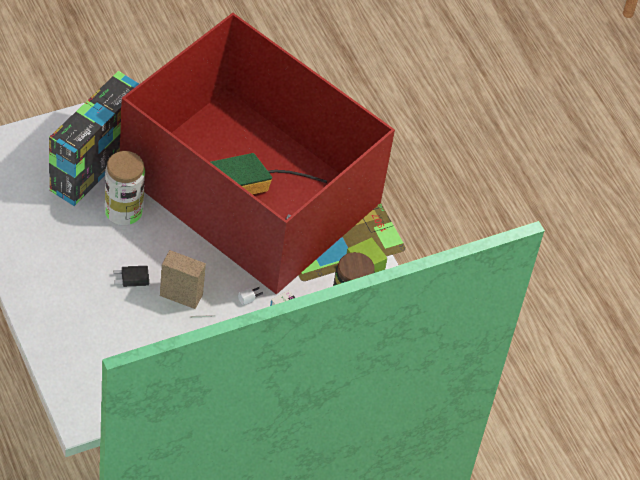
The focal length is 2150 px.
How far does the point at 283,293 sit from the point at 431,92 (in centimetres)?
150.5

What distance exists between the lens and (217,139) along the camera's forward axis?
13.571ft

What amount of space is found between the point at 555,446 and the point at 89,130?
1361mm

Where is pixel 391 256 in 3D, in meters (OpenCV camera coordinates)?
(0.134, 0.031, 4.015)

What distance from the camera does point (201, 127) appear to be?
4150 mm

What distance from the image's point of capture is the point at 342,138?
403.7 centimetres

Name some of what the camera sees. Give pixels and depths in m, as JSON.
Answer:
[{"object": "jar", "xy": [124, 188], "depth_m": 3.903}]

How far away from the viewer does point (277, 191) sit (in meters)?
4.075

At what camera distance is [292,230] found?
12.487 feet

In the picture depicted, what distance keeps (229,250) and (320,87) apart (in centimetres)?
34.7

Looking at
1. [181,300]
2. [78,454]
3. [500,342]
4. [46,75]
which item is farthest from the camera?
[46,75]

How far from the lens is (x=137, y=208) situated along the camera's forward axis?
13.020 ft

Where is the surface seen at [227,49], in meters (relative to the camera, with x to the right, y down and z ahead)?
(-0.177, -0.364, 4.110)

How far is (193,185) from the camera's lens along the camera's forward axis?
3905 millimetres

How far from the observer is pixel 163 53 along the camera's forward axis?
522.9cm

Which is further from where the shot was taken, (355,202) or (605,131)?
(605,131)

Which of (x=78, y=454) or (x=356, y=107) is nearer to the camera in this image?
(x=356, y=107)

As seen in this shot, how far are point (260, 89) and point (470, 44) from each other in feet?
4.340
